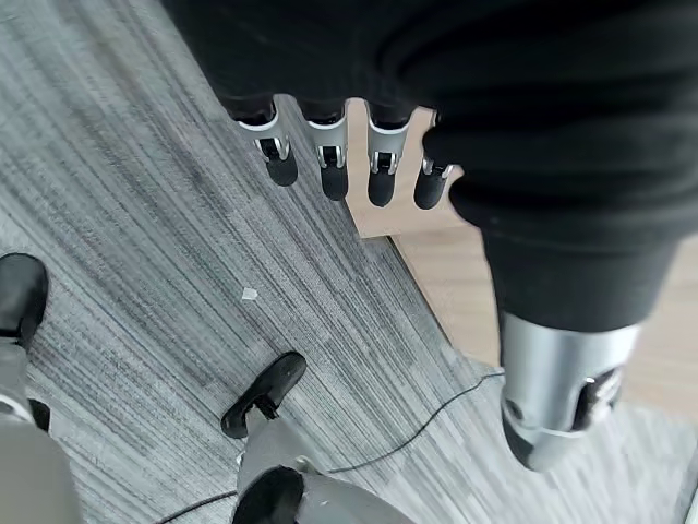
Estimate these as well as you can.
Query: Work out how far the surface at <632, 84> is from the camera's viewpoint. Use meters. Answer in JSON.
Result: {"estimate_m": 0.038}
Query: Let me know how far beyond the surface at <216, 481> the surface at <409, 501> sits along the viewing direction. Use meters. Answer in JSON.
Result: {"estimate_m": 0.232}
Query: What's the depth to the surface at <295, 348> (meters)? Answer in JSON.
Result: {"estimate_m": 0.646}
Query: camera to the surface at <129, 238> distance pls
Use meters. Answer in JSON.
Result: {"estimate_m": 0.504}
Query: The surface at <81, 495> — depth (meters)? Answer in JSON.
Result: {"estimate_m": 0.491}
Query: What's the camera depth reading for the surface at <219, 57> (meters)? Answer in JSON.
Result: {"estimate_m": 0.070}
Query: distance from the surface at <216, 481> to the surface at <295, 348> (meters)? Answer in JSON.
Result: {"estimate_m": 0.257}
